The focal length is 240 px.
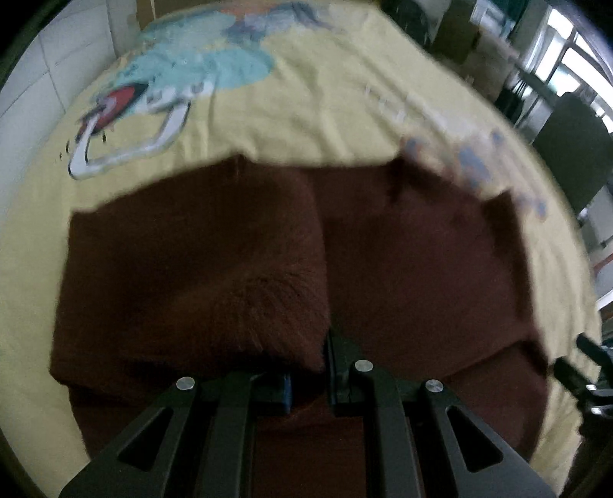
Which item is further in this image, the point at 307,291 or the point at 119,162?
the point at 119,162

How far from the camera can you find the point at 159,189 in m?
0.179

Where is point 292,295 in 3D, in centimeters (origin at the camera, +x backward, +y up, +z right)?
(-9.3, -1.5, -0.6)

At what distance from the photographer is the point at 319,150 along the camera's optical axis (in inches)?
9.25

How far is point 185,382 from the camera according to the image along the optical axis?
6.3 cm

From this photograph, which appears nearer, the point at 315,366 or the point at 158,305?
the point at 315,366

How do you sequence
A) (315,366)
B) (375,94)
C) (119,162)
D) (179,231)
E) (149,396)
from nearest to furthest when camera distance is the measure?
(315,366)
(149,396)
(179,231)
(119,162)
(375,94)

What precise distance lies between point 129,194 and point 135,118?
20.7 cm

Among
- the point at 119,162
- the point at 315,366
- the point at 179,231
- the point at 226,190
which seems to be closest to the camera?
the point at 315,366

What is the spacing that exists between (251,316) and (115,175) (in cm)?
28.4

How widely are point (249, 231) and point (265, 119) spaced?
188 mm

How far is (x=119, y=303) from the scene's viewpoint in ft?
0.424

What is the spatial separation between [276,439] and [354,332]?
94 mm

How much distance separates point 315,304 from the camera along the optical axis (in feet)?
0.318

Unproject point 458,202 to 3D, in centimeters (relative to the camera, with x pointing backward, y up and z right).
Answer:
(-21.1, 6.0, 16.1)

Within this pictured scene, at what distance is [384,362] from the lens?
0.149m

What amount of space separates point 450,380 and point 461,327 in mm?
46

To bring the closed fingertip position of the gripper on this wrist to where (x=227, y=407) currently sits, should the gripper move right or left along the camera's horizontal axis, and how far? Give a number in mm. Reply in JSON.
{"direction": "left", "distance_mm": 22}

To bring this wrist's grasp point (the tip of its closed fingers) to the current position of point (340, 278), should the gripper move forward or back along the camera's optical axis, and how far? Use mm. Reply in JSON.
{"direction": "forward", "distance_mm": 38}

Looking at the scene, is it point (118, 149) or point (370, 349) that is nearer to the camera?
point (370, 349)

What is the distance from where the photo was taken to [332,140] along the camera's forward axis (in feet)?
0.805

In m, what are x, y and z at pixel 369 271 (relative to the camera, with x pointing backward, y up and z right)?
(-0.174, -0.010, 0.046)

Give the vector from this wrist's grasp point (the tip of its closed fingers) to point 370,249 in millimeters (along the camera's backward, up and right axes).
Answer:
(-51, 42, 49)

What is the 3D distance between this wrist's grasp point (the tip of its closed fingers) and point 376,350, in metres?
0.060

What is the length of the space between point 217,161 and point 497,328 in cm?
30.8

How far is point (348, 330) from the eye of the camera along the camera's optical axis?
0.156 meters

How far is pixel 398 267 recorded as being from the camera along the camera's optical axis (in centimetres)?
17.7
